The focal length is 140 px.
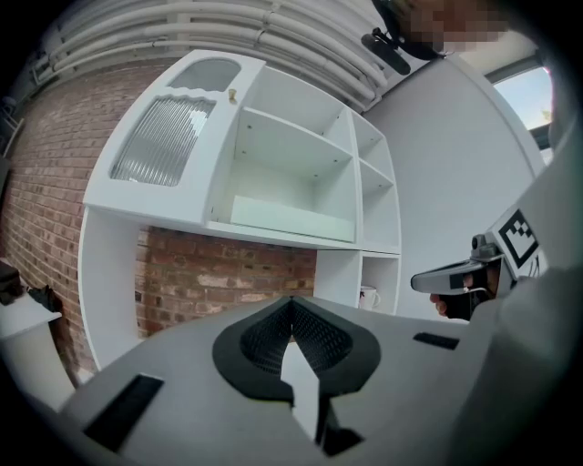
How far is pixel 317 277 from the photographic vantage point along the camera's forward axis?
1.843 feet

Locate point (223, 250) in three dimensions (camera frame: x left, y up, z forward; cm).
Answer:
(27.3, -7.9, 51.7)

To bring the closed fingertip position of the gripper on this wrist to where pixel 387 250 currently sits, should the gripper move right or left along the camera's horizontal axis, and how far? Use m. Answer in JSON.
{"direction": "right", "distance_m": 0.356}

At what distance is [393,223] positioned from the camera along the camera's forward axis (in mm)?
537

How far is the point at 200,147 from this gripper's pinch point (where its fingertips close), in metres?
0.31

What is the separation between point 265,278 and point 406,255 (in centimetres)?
86.7

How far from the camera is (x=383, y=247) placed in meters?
0.45

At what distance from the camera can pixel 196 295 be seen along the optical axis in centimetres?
45.3

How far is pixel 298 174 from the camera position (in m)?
0.59

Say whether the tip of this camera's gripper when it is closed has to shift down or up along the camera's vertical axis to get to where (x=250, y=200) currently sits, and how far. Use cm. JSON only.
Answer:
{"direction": "up", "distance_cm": 11.6}

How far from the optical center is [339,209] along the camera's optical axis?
47.1cm

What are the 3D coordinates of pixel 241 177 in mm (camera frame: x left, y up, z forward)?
(197, 214, 506)

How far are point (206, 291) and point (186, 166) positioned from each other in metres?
0.47

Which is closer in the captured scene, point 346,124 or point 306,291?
point 346,124

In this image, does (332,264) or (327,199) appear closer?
(332,264)

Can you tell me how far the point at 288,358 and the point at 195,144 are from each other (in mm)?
804

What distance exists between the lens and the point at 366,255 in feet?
1.31

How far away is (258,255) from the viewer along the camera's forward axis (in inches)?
22.62

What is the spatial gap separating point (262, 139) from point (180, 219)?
1.159ft

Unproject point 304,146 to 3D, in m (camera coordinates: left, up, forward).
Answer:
(-0.043, 0.282, 0.418)

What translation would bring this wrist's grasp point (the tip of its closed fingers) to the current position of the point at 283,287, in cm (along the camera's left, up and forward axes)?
(4.5, -20.7, 49.9)

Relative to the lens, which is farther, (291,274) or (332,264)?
(291,274)

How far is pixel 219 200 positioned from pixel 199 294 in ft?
1.26

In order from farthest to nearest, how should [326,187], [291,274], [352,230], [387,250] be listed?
[291,274]
[326,187]
[387,250]
[352,230]

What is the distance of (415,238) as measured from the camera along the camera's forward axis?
0.69 metres

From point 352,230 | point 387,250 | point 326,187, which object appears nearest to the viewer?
point 352,230

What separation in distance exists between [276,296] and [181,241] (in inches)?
18.16
